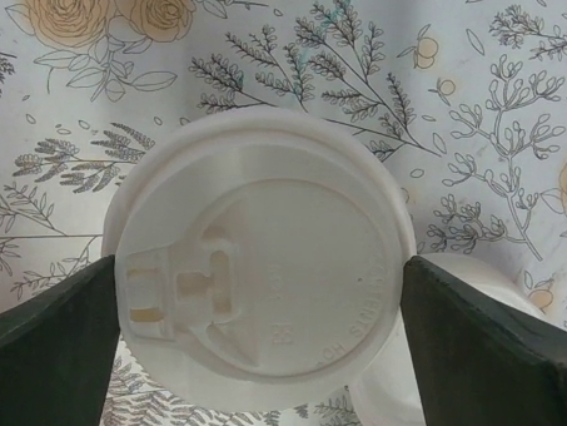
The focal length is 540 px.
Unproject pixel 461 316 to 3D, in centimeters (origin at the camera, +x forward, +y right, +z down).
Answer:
(10.4, 3.3, 1.9)

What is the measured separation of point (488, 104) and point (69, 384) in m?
0.218

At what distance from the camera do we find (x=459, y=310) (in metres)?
0.105

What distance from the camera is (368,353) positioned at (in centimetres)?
15.6

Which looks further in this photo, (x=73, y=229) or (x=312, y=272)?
(x=73, y=229)

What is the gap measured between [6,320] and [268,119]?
0.075 m

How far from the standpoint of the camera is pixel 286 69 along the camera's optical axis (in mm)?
244

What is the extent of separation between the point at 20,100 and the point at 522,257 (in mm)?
254

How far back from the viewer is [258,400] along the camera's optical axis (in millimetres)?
158

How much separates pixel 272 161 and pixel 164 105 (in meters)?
0.128

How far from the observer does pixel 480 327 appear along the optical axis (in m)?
0.095

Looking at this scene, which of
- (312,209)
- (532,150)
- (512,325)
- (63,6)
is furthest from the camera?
(532,150)

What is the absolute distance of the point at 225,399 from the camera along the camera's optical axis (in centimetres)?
15.8

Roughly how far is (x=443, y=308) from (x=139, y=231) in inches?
3.02

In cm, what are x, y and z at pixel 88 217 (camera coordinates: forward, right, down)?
(26.0, -9.5, 0.2)

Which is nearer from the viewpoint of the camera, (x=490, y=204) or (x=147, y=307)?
(x=147, y=307)

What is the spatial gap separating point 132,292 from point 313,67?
0.143 metres

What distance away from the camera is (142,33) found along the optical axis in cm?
23.6

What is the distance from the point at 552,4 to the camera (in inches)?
9.47

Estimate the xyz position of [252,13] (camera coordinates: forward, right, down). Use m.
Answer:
(0.236, -0.014, -0.088)

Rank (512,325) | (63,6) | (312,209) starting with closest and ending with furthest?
(512,325)
(312,209)
(63,6)

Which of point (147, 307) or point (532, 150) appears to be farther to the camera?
point (532, 150)

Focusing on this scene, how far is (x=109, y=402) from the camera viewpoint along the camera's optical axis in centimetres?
29.2
